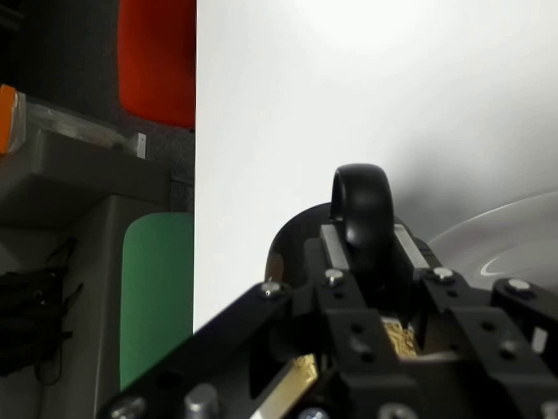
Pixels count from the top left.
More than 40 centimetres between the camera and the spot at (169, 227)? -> Yep
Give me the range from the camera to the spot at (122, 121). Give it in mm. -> About 2497 millimetres
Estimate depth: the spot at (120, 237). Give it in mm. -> About 1486 millimetres
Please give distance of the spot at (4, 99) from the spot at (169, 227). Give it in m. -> About 1.632 metres
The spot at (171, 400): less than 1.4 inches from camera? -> Nope
